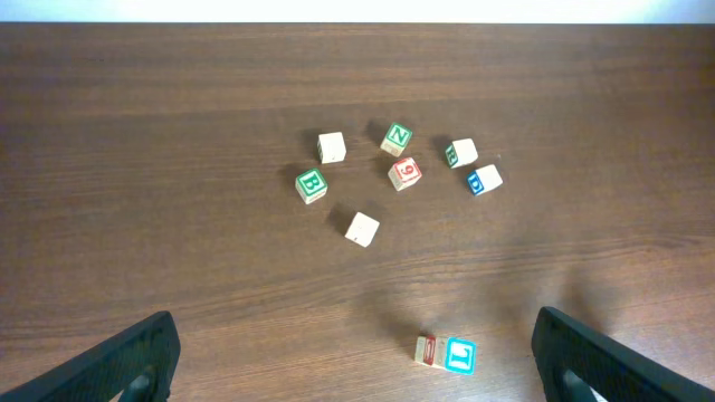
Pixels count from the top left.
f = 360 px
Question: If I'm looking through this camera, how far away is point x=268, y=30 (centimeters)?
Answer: ~54.3 centimeters.

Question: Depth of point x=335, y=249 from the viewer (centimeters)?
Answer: ~46.3 centimeters.

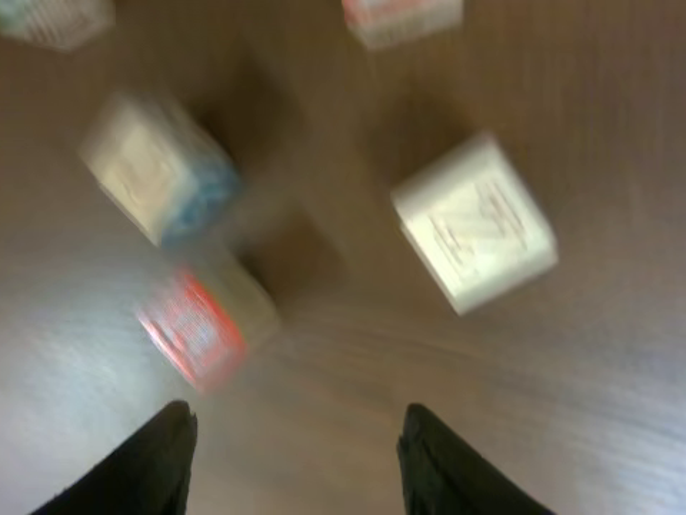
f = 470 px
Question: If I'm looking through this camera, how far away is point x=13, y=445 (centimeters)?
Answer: ~23.0 centimeters.

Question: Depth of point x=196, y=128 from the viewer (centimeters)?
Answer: ~15.8 centimeters.

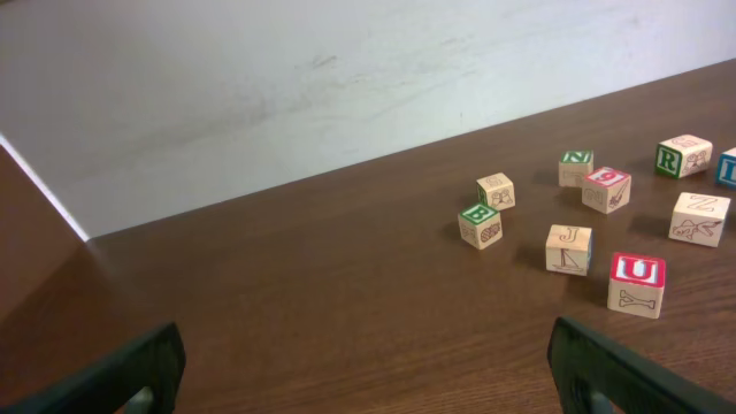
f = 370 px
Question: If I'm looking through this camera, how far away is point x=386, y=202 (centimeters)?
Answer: ~49.5 centimeters.

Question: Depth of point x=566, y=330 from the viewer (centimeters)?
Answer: ~8.8 centimeters.

